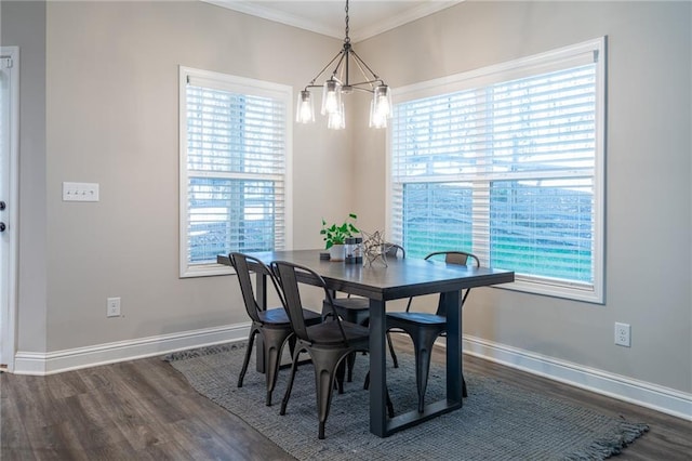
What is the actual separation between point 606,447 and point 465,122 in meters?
2.38

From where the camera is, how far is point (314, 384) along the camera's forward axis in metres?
3.07

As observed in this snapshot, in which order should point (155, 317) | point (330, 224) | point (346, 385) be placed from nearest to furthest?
point (346, 385)
point (155, 317)
point (330, 224)

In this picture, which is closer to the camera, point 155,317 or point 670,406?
point 670,406

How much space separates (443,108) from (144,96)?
7.41 feet

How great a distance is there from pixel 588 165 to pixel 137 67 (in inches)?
122

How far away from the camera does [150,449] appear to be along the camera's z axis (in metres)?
2.27

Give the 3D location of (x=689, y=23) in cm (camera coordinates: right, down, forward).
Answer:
(178, -107, 261)

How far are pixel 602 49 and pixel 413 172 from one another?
171 cm

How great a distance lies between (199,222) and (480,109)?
2.31 metres

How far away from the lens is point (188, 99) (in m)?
3.86

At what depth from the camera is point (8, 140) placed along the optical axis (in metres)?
3.25

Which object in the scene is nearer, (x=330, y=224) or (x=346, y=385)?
(x=346, y=385)

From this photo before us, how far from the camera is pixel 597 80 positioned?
298 cm

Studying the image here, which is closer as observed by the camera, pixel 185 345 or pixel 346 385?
pixel 346 385

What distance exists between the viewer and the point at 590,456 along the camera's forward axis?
221 cm

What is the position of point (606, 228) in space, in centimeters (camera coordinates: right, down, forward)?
(154, -1, 296)

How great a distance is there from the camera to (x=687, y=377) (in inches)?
104

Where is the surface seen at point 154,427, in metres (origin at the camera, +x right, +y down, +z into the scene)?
(-0.95, 0.98, 2.49)

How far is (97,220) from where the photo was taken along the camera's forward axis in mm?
3457

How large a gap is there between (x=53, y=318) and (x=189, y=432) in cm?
152

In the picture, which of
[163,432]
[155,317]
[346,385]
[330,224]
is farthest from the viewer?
[330,224]

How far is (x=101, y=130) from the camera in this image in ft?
11.3
